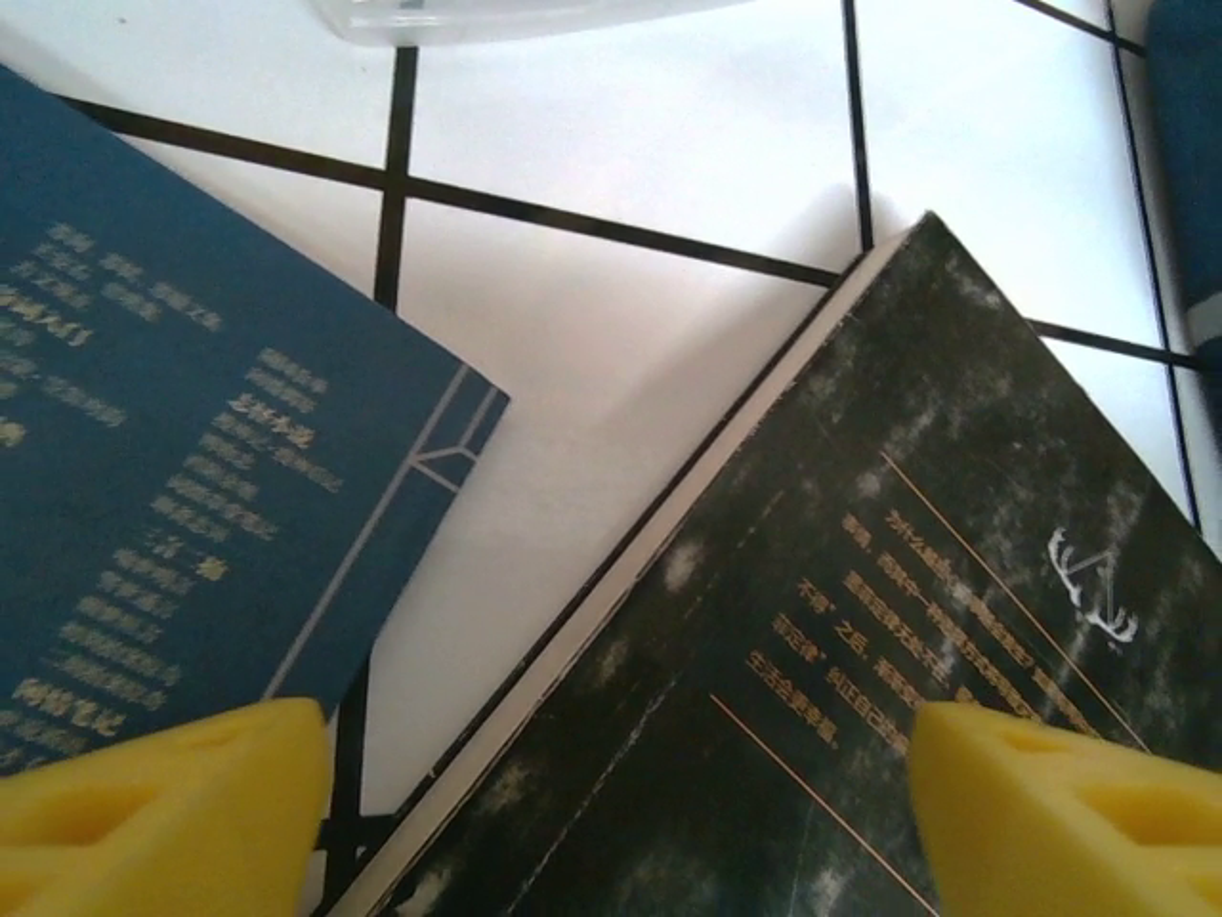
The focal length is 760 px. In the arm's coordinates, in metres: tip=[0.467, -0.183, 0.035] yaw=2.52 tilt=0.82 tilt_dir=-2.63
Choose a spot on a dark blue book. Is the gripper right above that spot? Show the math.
Dark blue book: pixel (193, 518)
Going straight down, the gripper lands at: (589, 731)
Offset right in the image ≈ -0.051 m
Offset up in the image ≈ 0.027 m
Image right, in the arm's axes = (cos(yaw), sin(yaw)) = (cos(2.52), sin(2.52)) = (-0.813, 0.582)
Image up, in the arm's axes = (-sin(yaw), cos(yaw)) = (-0.582, -0.813)
Move = offset right · image right + offset up · image up = -0.051 · (-0.813, 0.582) + 0.027 · (-0.582, -0.813) = (0.026, -0.052) m
New position = tip + move = (0.467, -0.183) + (0.026, -0.052) = (0.493, -0.235) m
Length of the move = √(0.026² + (-0.052)²) = 0.058 m
Lined up (within 0.02 m)? 0.058 ≥ 0.02, so no
